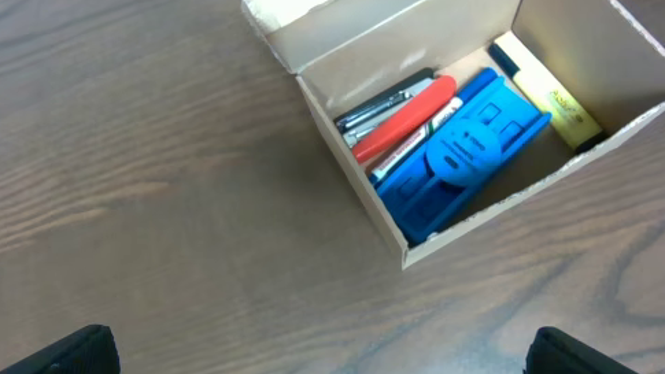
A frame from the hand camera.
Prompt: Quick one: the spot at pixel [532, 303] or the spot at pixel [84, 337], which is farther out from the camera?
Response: The spot at pixel [532, 303]

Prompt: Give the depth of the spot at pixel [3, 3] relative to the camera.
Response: ~49.3 cm

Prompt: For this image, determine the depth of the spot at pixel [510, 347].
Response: ~31.7 cm

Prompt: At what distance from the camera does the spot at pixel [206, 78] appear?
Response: ~42.1 cm

